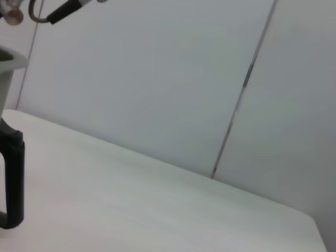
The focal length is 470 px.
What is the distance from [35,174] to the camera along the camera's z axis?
61.2cm

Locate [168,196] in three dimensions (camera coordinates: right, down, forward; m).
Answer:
(0.000, 0.103, 0.682)

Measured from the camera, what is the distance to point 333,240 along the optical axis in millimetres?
824

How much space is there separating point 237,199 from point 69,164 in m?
0.277

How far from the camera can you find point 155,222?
0.583 meters

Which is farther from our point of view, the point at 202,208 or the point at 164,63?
the point at 164,63

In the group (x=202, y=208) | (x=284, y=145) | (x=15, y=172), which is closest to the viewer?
(x=15, y=172)

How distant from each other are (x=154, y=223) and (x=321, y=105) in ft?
1.235

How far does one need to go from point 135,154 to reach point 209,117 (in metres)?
0.145

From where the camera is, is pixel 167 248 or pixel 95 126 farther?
pixel 95 126

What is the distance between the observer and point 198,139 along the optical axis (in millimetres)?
834

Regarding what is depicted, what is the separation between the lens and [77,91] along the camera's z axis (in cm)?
85.6

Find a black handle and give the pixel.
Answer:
(5, 177)

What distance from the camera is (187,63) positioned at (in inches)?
32.01

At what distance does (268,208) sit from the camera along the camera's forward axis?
0.776 meters

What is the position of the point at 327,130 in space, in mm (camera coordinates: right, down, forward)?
(269, 8, 793)

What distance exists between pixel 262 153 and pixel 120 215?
338 millimetres

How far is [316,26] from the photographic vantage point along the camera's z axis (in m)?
0.768
